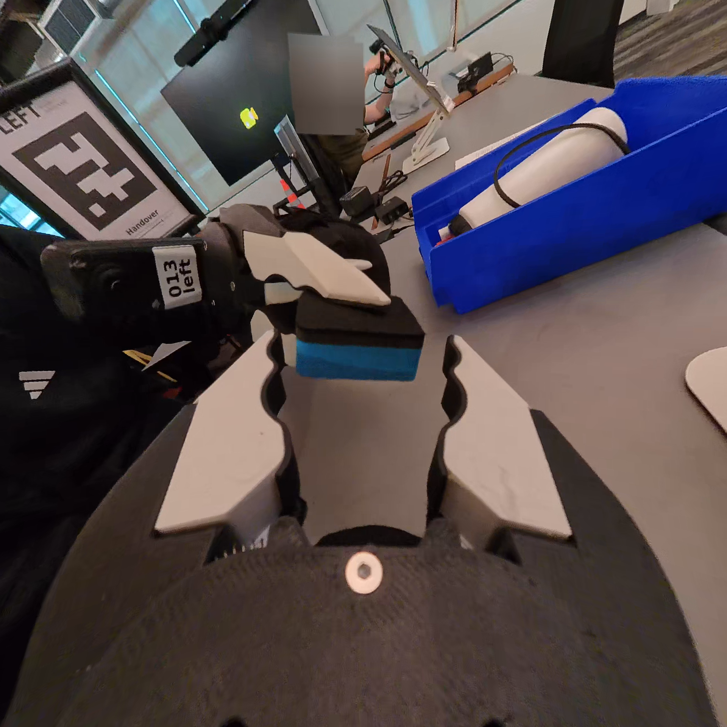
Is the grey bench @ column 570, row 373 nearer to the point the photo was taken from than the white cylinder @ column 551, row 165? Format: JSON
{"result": true}
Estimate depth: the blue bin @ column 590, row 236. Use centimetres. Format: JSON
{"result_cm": 30.7}
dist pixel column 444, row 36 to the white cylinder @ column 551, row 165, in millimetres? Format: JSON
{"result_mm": 4872}
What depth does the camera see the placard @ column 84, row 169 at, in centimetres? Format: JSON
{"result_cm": 58.9}
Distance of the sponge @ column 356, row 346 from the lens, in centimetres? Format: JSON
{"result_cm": 11.4}
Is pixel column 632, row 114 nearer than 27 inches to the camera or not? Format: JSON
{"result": true}
